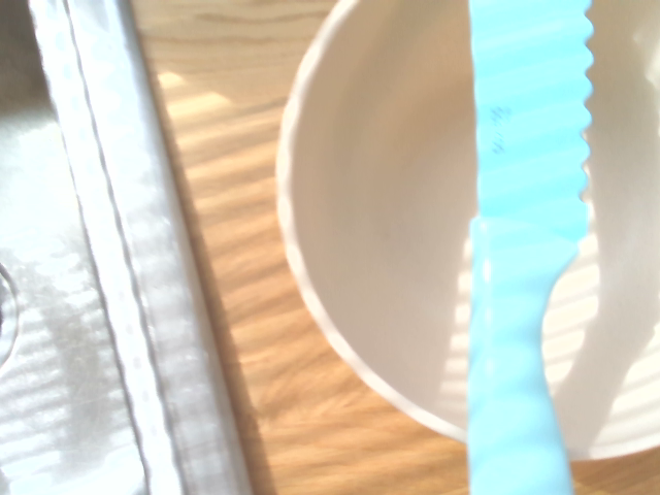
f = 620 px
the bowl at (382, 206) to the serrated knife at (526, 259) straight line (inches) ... 3.6
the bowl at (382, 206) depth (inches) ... 10.5
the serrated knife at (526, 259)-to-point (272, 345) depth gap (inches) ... 3.8
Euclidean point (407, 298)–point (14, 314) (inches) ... 6.8
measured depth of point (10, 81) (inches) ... 11.1
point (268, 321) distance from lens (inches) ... 11.1
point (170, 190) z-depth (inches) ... 11.0
